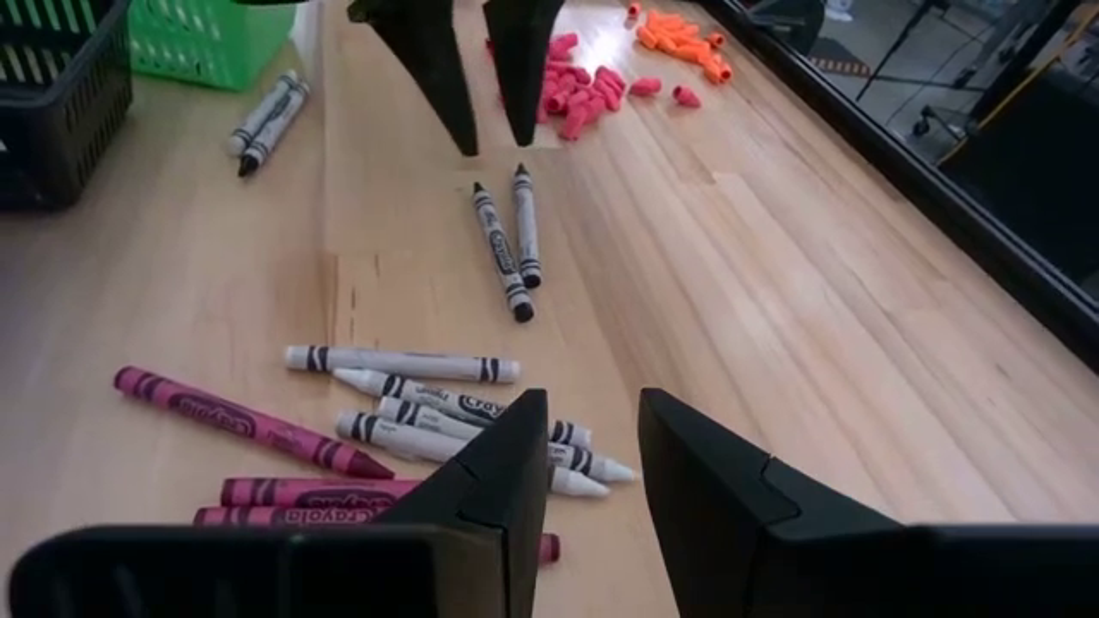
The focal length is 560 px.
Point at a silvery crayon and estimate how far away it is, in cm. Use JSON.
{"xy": [277, 100], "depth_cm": 29.0}
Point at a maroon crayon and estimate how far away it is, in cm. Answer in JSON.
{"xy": [139, 383], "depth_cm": 17.2}
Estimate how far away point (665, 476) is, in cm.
8.8
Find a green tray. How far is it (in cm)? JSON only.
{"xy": [203, 42], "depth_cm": 27.6}
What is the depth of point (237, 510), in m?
0.154
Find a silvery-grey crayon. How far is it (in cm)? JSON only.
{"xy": [521, 302], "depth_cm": 23.1}
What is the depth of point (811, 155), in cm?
40.6
